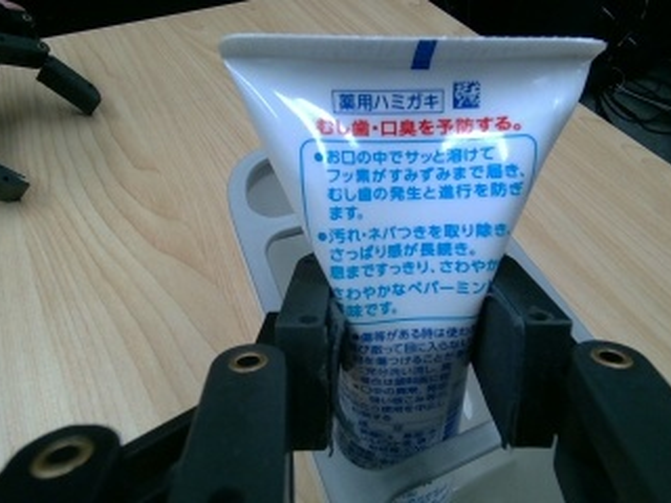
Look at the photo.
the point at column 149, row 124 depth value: 0.354 m.
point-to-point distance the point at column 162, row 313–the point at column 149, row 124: 0.172 m.
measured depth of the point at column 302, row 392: 0.075 m.
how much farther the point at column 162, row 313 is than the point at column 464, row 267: 0.172 m.
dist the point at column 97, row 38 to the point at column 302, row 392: 0.471 m.
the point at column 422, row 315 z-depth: 0.082 m.
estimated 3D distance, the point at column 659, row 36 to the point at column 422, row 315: 2.009 m.
